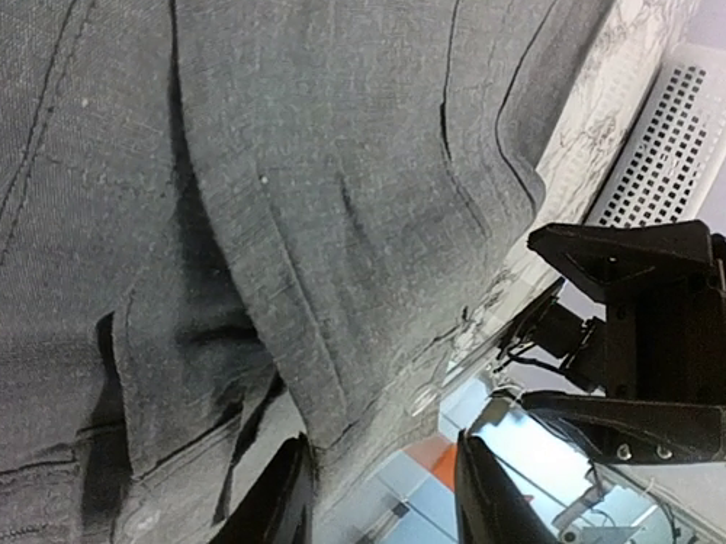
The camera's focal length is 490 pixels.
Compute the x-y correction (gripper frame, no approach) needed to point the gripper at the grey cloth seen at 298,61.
15 mm to the left; 76 mm up.
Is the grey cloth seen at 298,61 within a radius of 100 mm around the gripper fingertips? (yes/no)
Yes.
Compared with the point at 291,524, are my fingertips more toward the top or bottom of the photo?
Top.
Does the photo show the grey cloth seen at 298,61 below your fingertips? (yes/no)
No.
